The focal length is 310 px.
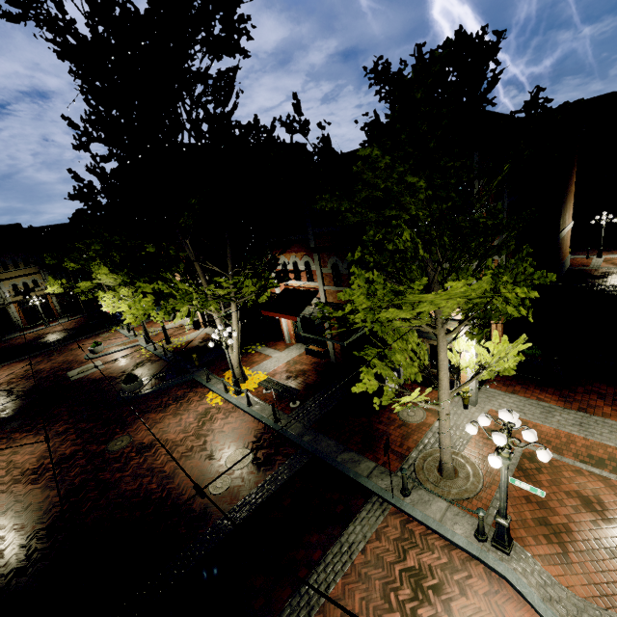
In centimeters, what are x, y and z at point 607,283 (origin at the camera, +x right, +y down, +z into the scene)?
(1960, -161, 2020)

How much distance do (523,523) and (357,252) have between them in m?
7.73

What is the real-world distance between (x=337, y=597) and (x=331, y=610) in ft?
0.92

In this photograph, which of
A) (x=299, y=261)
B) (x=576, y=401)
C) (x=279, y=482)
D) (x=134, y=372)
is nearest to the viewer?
(x=279, y=482)

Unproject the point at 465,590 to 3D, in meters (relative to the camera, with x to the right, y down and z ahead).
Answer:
(3.32, 5.98, 6.54)

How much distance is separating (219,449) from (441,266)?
10.5 m

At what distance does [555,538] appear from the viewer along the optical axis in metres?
7.07

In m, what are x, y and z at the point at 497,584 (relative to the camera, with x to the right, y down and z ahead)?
(4.02, 5.86, 6.54)

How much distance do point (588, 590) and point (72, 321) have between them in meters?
46.7

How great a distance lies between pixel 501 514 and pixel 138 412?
1549cm

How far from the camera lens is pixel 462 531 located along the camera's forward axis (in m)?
7.52

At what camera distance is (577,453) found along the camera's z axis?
8992mm

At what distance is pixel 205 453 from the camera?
11.8 metres

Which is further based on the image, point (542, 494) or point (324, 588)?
point (324, 588)

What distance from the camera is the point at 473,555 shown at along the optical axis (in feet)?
23.1

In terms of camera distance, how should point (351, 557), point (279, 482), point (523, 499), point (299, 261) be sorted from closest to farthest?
point (351, 557), point (523, 499), point (279, 482), point (299, 261)

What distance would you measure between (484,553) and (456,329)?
201 inches

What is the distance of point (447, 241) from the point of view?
16.2 feet

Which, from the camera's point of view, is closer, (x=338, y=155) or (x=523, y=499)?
(x=338, y=155)

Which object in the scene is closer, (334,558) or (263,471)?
(334,558)

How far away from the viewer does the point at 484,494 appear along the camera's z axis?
8.33 metres

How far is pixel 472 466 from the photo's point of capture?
9156 mm

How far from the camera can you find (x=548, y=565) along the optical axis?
6668 mm
